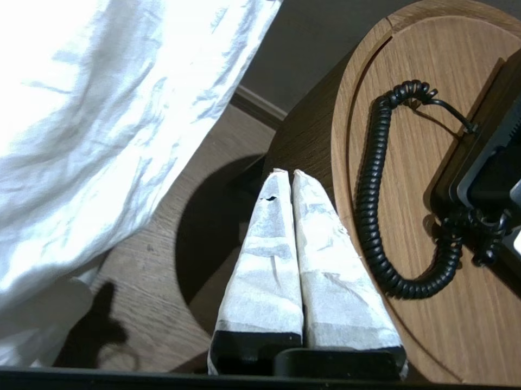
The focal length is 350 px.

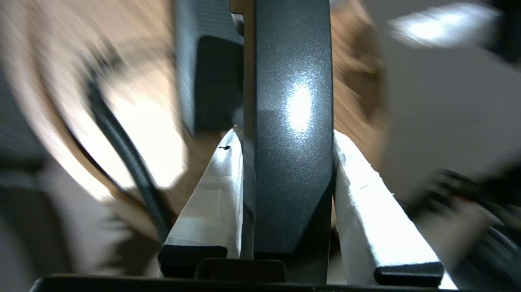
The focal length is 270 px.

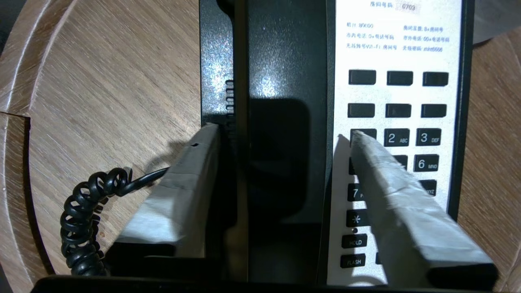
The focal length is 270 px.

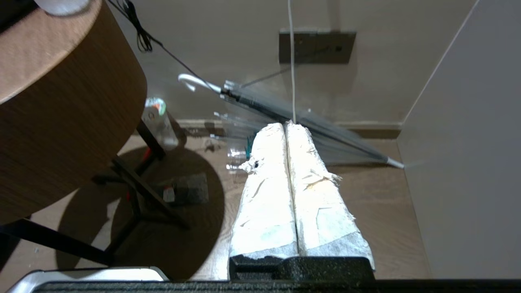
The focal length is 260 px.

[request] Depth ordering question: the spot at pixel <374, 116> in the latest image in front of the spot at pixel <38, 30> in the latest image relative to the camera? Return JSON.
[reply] {"answer": false}
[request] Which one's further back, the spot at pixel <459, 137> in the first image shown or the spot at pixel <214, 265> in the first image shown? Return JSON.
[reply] {"answer": "spot at pixel <214, 265> in the first image shown"}
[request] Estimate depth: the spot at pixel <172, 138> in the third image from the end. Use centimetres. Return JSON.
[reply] {"answer_cm": 25.4}
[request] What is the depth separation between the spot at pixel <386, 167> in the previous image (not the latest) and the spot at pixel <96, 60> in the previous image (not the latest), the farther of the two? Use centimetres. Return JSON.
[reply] {"answer_cm": 6.2}
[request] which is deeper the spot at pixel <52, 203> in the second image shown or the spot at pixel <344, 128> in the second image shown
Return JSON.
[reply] {"answer": "spot at pixel <344, 128> in the second image shown"}
